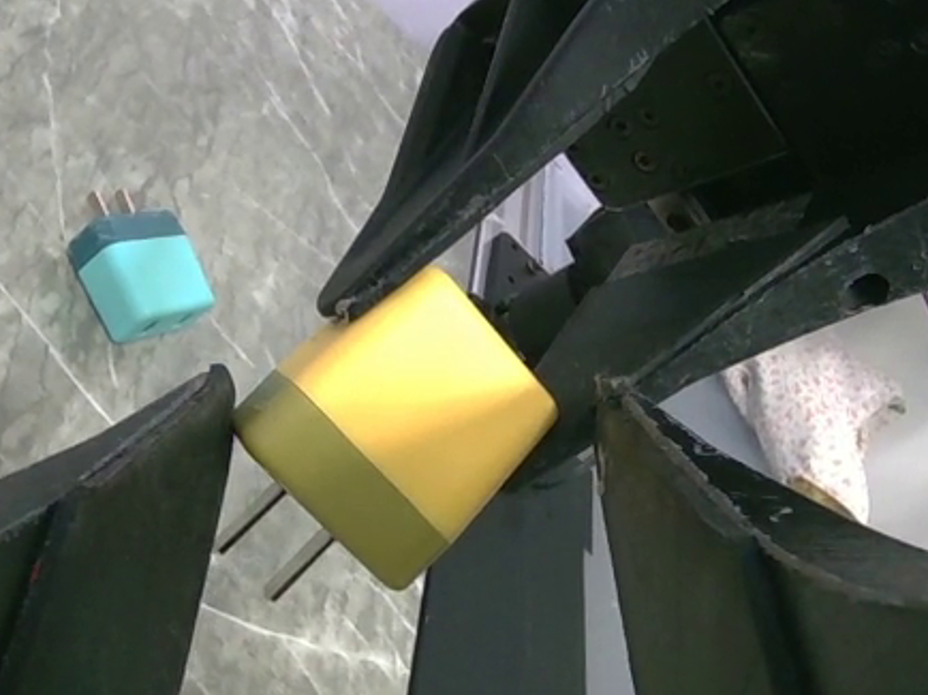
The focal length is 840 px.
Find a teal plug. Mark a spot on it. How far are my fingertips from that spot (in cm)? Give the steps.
Where the fingertips would meet: at (414, 396), depth ~ 14.9 cm
Teal plug: at (142, 274), depth ~ 32.0 cm
Forward = object depth - fingertip depth = 32.0 - 14.9 = 17.1 cm
Right of the fingertips ~ -11.1 cm
Down from the fingertips ~ -2.6 cm
Total distance = sqrt(forward**2 + right**2 + down**2) = sqrt(17.1**2 + (-11.1)**2 + (-2.6)**2) = 20.6 cm
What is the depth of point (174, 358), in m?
0.346
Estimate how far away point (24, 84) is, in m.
0.357
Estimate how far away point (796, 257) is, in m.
0.149
